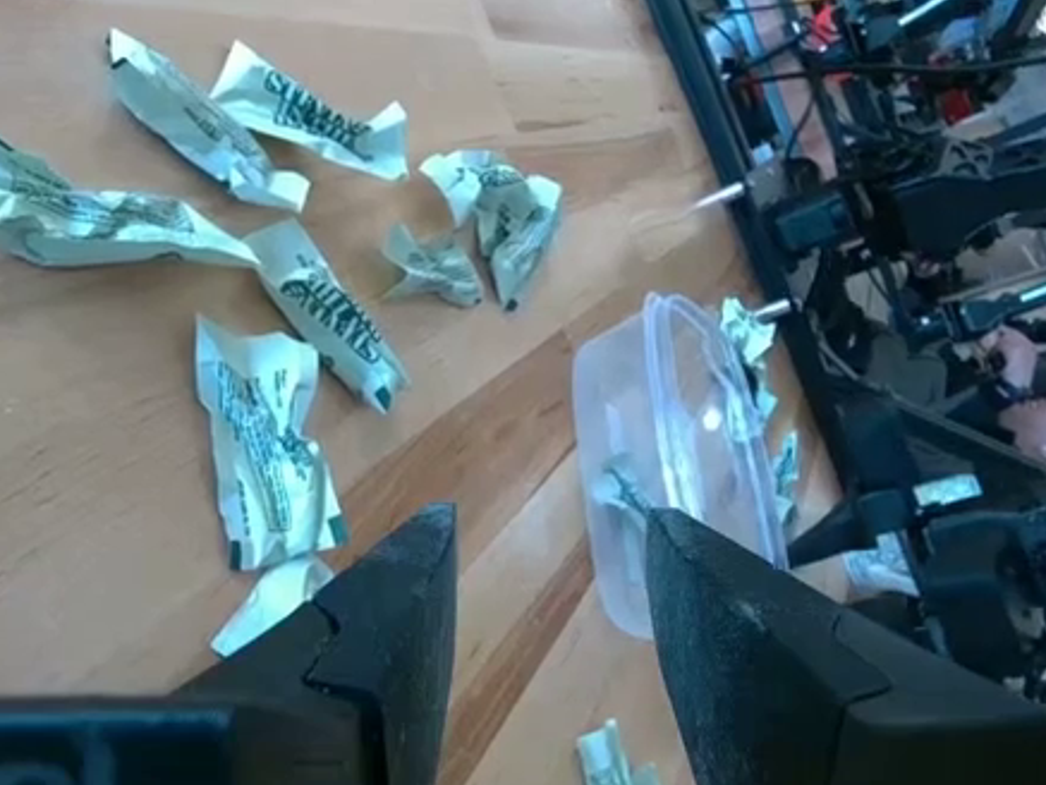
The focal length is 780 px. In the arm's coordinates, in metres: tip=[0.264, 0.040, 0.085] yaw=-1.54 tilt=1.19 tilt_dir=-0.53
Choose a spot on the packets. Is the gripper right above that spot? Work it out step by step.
Packets: at (271, 431)
Spot straight below the gripper: (179, 653)
Gap right in the picture ≈ 0.006 m
Gap up in the picture ≈ 0.051 m
Picture right, in the arm's axes = (cos(yaw), sin(yaw)) = (cos(-1.54), sin(-1.54)) = (0.031, -1.000)
Picture up, in the arm's axes = (-sin(yaw), cos(yaw)) = (1.000, 0.031)
Move = gap right × picture right + gap up × picture up = 0.006 × (0.031, -1.000) + 0.051 × (1.000, 0.031) = (0.051, -0.004) m
New position = tip + move = (0.264, 0.040) + (0.051, -0.004) = (0.315, 0.036) m
Length of the move = √(0.051² + (-0.004)²) = 0.051 m
Lined up (within 0.02 m)? 0.051 ≥ 0.02, so no
